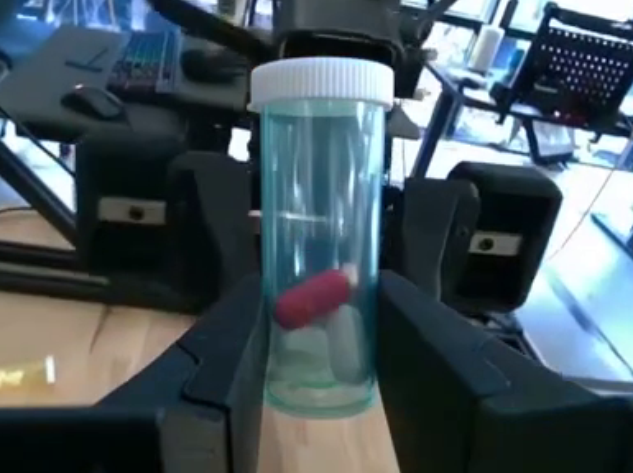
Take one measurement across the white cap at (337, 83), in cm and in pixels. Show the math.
Physical size: about 2.9 cm
Edges: (250, 84), (393, 83)
Apparent size = sqrt((393 - 250)^2 + (84 - 83)^2) = 143 px
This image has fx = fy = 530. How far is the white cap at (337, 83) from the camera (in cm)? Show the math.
Distance = focal length * physical size / apparent size = 530 * 2.9 / 143 = 10.7 cm
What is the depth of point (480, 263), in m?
0.21
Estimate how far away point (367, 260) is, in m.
0.11
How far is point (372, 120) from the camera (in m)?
0.10
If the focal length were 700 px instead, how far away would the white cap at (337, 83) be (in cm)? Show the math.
Distance = focal length * physical size / apparent size = 700 * 2.9 / 143 = 14.2 cm
